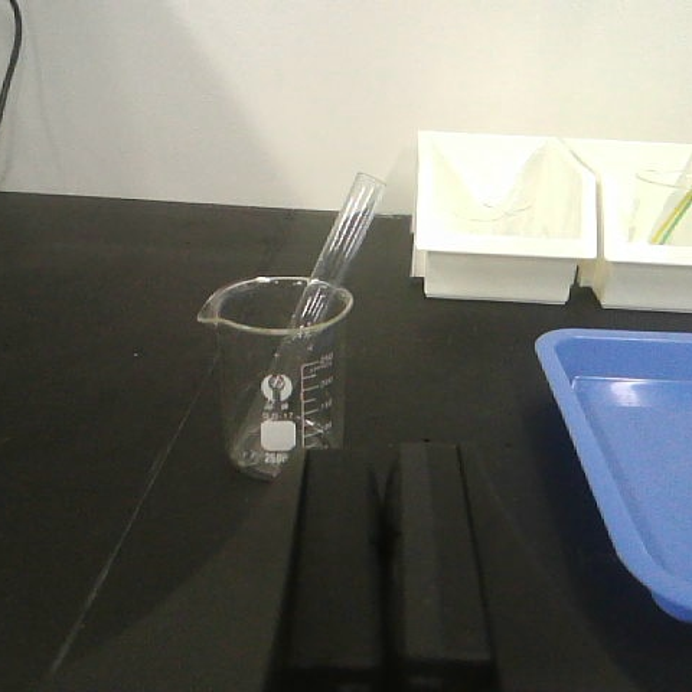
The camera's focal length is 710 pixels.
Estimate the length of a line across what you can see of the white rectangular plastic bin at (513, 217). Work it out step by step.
True size ≈ 15.3 cm
Opposite edges: (416, 213), (596, 222)
Size in pixels = √((596 - 416)² + (222 - 213)²) = 180 px
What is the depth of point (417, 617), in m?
0.08
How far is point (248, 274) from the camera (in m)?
0.68
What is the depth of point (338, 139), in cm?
85.4
